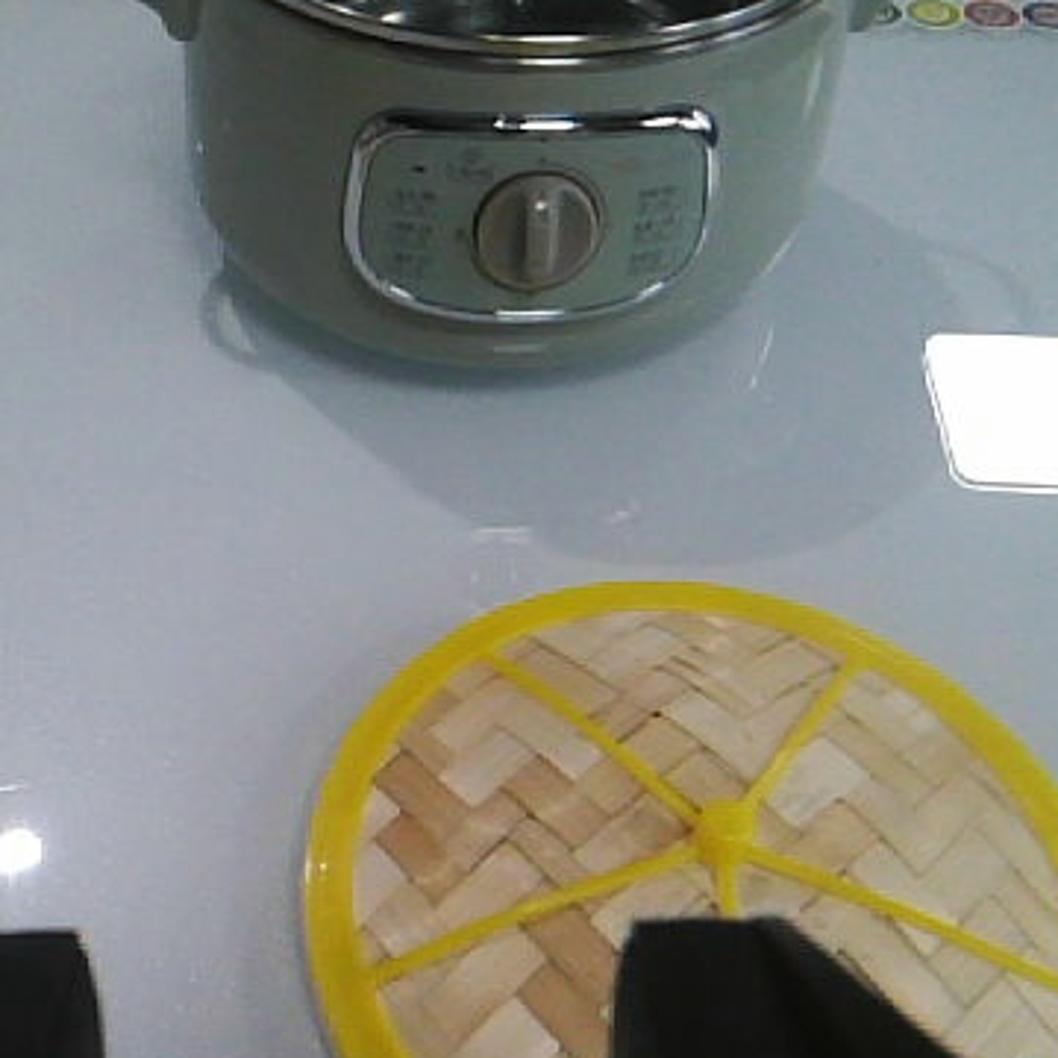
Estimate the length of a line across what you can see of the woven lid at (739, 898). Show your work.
Physical span: about 22.2 cm
Edges: (335, 1053), (1051, 779)
Span in the image = sqrt((1051 - 335)^2 + (1053 - 779)^2) = 767 px
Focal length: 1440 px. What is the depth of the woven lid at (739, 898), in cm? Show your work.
Depth = focal length * physical span / span in the image = 1440 * 22.2 / 767 = 41.7 cm
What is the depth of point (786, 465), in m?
0.528
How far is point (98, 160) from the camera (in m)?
0.650
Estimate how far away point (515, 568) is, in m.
0.499
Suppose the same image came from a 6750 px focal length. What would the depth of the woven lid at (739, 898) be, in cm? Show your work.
Depth = focal length * physical span / span in the image = 6750 * 22.2 / 767 = 195.4 cm
